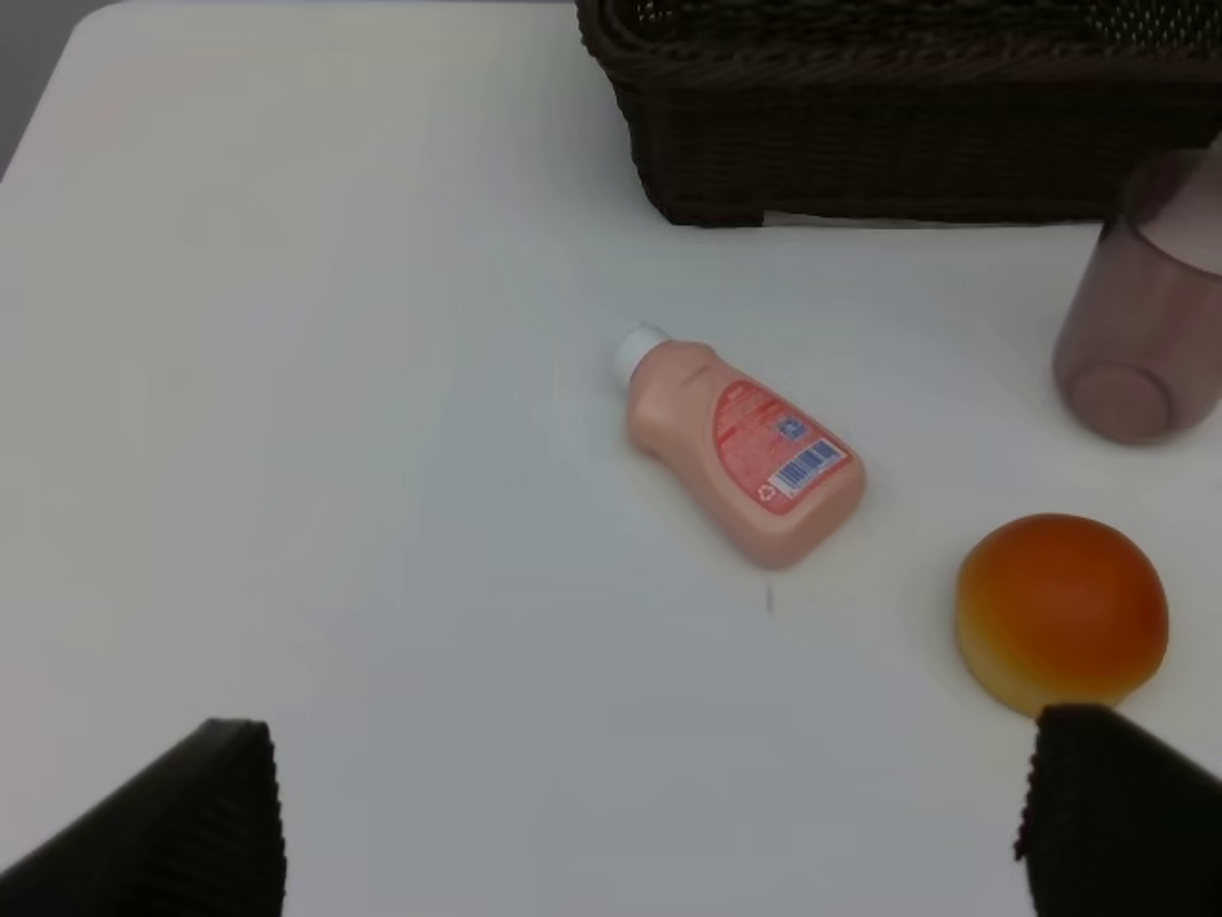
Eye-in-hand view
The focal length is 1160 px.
To tow the bun closer to the centre of the photo, which side of it should the rope be tied to, left or right? -> left
A puck slides from the bun horizontally toward the left border of the image. Will it go over the image's central vertical line? -> yes
Suppose the dark brown basket at x=860, y=109 gets bumped leftward in the photo. Does that move it toward the centre? -> yes
